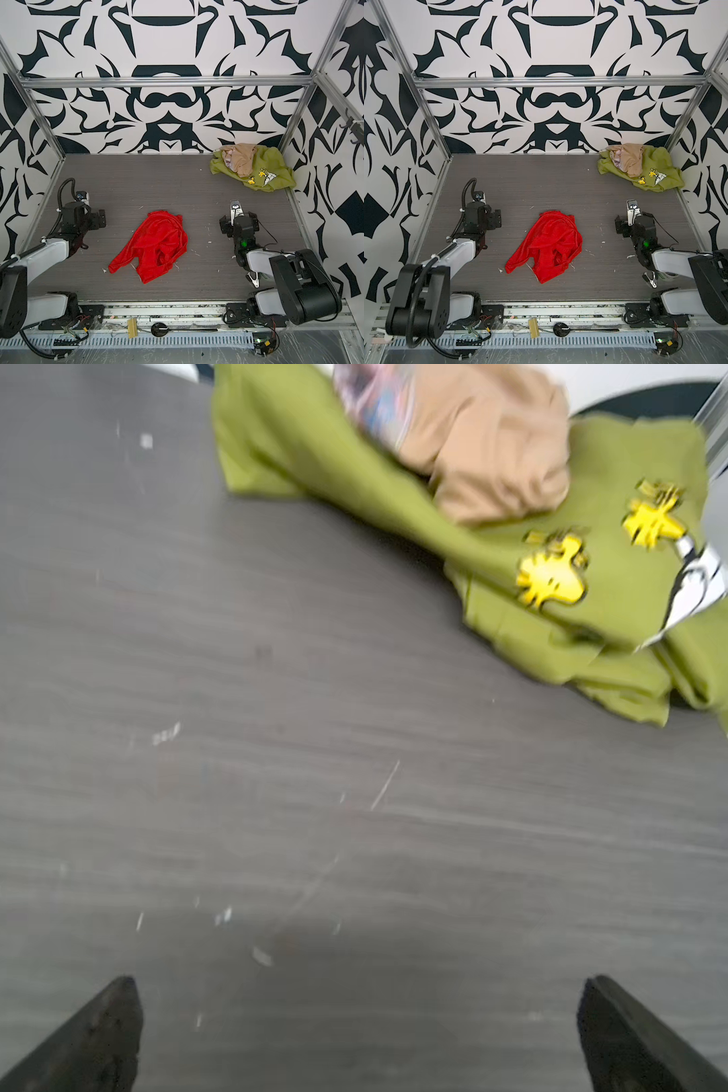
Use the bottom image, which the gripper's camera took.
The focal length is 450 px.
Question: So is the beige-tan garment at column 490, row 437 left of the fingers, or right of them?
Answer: right

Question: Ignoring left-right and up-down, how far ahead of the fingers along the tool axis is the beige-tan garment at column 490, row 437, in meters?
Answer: 0.190 meters

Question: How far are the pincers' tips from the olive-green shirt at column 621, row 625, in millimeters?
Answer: 209 millimeters

